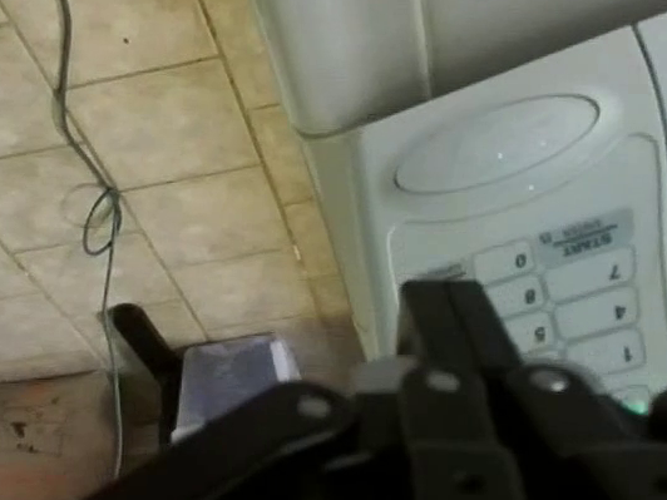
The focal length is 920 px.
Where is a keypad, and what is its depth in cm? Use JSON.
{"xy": [594, 293], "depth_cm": 24.8}
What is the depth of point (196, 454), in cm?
11.0
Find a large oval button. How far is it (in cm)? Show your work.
Position in the image: (499, 143)
Endpoints: (395, 176), (597, 112)
Apparent size = sqrt((597 - 395)**2 + (176 - 112)**2) = 212 px
True size ~ 6.3 cm
Distance from the camera = focal length * true size / apparent size = 920 * 6.3 / 212 = 27.3 cm
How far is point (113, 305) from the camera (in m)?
2.310
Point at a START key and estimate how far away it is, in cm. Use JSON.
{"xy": [583, 238], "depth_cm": 25.6}
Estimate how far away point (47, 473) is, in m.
2.459
